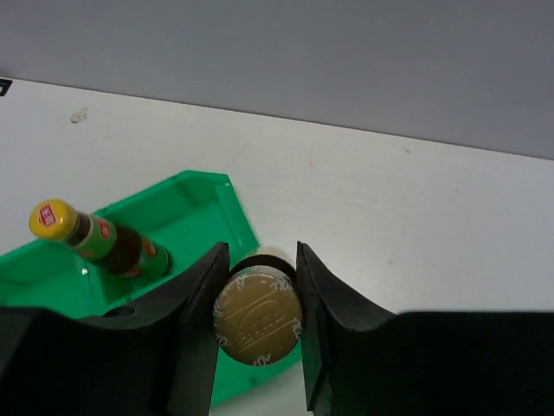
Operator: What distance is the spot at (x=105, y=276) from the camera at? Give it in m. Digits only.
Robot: 0.366
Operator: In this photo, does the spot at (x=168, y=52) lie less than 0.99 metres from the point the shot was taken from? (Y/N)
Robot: Y
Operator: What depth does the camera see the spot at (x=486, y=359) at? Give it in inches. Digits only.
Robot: 1.2
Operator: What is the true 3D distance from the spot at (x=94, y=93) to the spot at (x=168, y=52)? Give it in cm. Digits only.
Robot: 19.9
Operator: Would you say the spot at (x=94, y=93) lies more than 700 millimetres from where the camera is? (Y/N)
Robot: N
